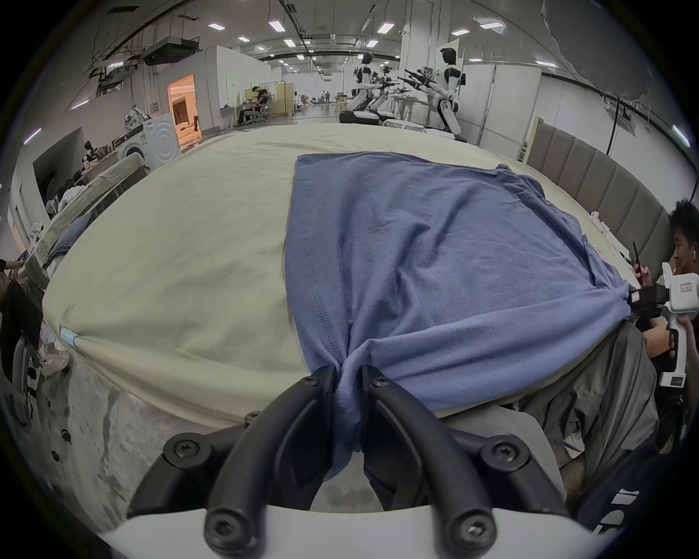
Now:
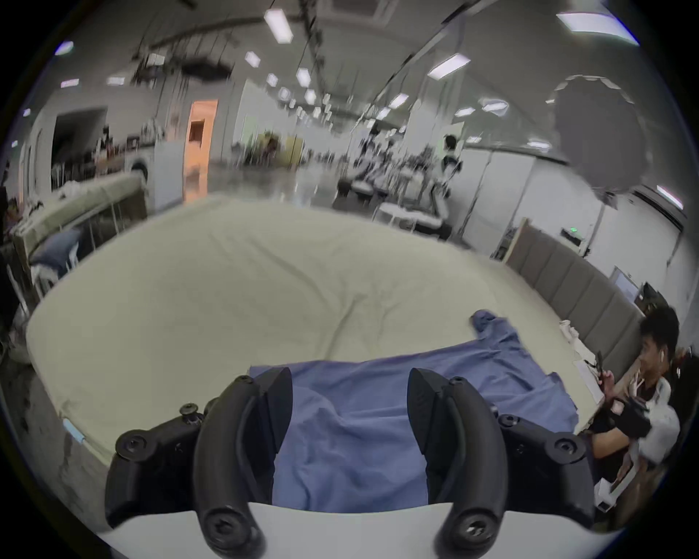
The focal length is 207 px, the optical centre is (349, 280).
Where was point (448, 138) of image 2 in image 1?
[445, 51]
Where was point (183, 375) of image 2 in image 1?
[197, 212]
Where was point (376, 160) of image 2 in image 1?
[375, 87]
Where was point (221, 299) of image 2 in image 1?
[238, 165]
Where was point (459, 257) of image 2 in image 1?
[476, 149]
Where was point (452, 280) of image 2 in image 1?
[472, 157]
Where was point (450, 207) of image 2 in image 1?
[461, 123]
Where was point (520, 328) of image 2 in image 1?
[550, 202]
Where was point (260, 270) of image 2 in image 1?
[275, 148]
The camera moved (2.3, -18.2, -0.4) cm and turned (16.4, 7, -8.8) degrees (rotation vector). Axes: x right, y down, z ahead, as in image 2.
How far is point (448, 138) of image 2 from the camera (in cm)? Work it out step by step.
In image 1: (445, 51)
Lens distortion: too large to triangulate
Depth by eye ≈ 207.2 cm
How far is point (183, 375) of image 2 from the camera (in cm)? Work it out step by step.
In image 1: (197, 212)
Lens distortion: too large to triangulate
Depth by eye ≈ 19.8 cm
